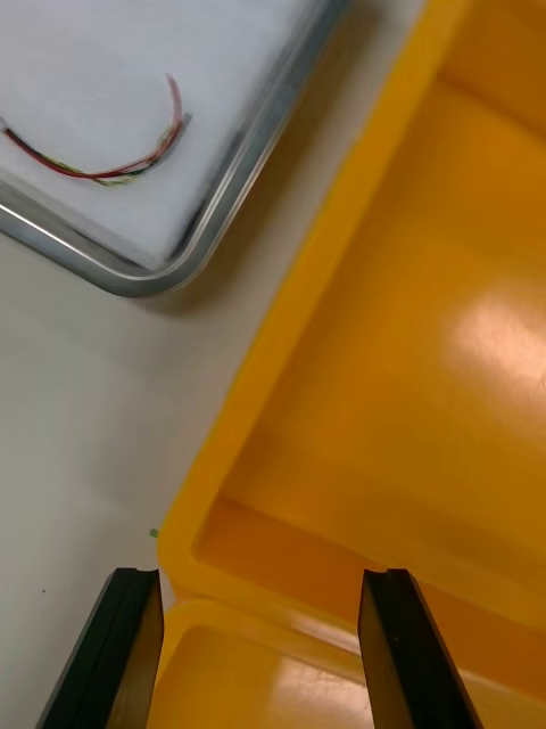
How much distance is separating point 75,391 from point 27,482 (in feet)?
0.207

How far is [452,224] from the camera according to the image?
0.838 feet

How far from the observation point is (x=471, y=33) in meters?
0.227

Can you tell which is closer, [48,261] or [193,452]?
[48,261]

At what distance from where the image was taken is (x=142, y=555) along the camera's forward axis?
28.1 centimetres

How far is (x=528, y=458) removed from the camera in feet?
0.928

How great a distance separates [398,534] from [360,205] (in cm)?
20.4

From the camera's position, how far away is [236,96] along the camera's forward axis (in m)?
0.236

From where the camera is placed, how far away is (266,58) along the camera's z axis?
0.233 metres

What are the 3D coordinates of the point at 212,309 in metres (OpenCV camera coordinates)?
(-0.029, -0.031, 0.257)

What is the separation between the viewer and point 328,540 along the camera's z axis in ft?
0.932

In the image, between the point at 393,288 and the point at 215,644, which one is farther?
the point at 215,644

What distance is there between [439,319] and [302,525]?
0.151 m

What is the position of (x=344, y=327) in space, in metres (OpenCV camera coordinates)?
(0.047, -0.021, 0.261)

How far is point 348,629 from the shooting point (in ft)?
0.734

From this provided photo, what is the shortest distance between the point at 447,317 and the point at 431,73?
12.6cm

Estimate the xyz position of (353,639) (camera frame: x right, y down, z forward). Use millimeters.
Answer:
(45, 138, 224)

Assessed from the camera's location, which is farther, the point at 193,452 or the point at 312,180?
the point at 193,452

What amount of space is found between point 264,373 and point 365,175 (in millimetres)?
98

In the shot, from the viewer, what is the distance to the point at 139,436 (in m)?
0.267

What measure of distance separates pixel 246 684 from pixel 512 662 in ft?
0.550
